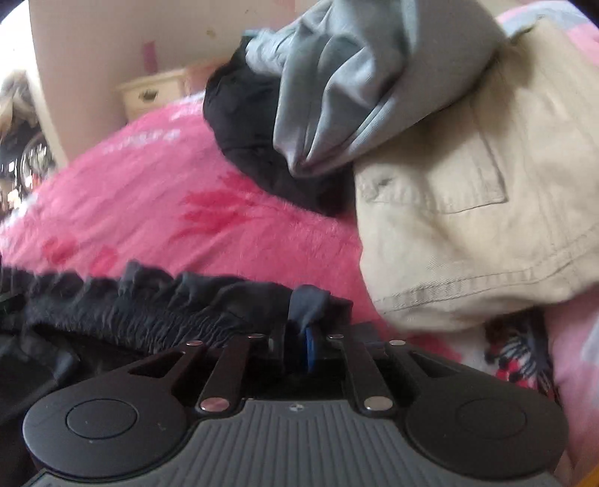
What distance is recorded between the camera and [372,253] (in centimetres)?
19.7

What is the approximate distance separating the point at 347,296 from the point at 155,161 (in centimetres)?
41.4

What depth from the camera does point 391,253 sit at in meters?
0.181

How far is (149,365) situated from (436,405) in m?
0.079

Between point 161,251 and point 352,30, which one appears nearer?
point 352,30

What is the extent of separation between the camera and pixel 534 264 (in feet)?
0.372

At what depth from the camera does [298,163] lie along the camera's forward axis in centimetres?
23.3

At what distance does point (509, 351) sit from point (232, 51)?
1464 mm

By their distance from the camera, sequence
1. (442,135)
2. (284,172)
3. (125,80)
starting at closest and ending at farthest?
(442,135) → (284,172) → (125,80)

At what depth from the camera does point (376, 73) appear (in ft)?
0.488

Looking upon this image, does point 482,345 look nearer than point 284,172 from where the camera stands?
Yes

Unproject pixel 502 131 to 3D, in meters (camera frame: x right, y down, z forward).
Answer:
(0.142, -0.089, 0.139)

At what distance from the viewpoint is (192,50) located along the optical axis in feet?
3.587

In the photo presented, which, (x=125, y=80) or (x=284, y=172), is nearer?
(x=284, y=172)

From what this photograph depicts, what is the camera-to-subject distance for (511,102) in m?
0.131

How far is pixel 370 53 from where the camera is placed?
14.2 centimetres

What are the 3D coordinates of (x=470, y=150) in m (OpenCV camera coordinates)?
(0.125, -0.080, 0.163)

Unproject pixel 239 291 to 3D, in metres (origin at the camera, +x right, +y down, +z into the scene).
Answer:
(-0.032, 0.017, 0.153)

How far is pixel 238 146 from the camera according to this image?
33.5cm

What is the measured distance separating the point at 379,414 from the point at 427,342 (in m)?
0.122

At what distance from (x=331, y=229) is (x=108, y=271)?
0.220 metres

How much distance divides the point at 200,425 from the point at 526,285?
6.44 inches

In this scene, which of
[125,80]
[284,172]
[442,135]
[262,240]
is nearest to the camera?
[442,135]
